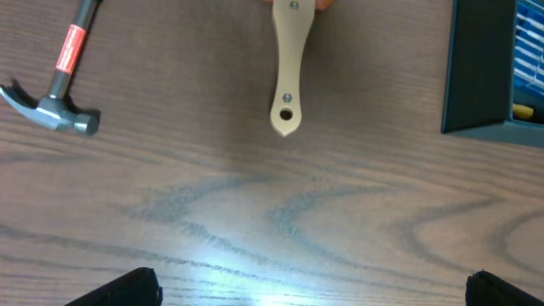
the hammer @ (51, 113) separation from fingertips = 245 millimetres.
